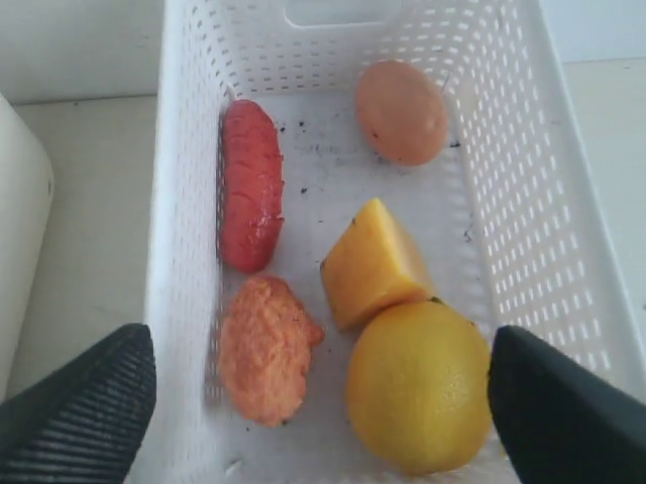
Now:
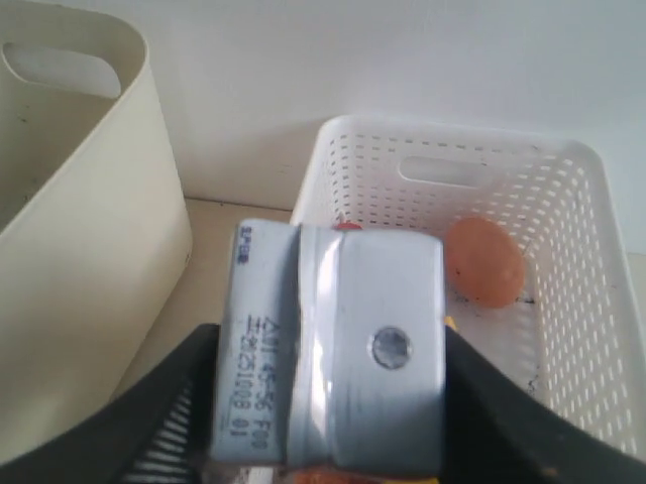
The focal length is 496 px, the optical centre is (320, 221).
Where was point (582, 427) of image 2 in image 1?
[526, 274]
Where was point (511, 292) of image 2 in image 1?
[436, 145]
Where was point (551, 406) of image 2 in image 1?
[490, 254]
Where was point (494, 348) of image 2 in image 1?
[425, 205]
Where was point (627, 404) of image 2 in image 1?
[578, 255]
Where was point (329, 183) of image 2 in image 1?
[201, 52]
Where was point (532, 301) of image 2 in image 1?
[457, 145]
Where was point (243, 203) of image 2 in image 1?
[104, 94]
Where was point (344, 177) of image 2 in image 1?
[219, 40]
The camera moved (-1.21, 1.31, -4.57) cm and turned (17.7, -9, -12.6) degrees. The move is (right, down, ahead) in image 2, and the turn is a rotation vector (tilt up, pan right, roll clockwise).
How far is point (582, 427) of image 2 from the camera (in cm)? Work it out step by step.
In image 1: (526, 274)
Lens distortion: small
With the camera's turn undone = (526, 274) rotated by (-17.7, 9, 12.6) degrees = (614, 516)
Disparity in y = 516 - 427 = 89 px
Pixels from centre = 516 - 221 = 295 px
Depth = (focal length · move down - pixels from centre · move ahead) / disparity = (496 · 1.31 - 295 · (-4.57)) / 89 = (649.76 - (-1348.15)) / 89 = 1997.91 / 89 = 22.4 cm
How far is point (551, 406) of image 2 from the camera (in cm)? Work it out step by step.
In image 1: (490, 254)
Lens distortion: small
With the camera's turn undone = (490, 254) rotated by (-17.7, 9, 12.6) degrees = (571, 478)
Disparity in y = 478 - 406 = 72 px
Pixels from centre = 478 - 221 = 257 px
Depth = (focal length · move down - pixels from centre · move ahead) / disparity = (496 · 1.31 - 257 · (-4.57)) / 72 = (649.76 - (-1174.49)) / 72 = 1824.25 / 72 = 25.3 cm
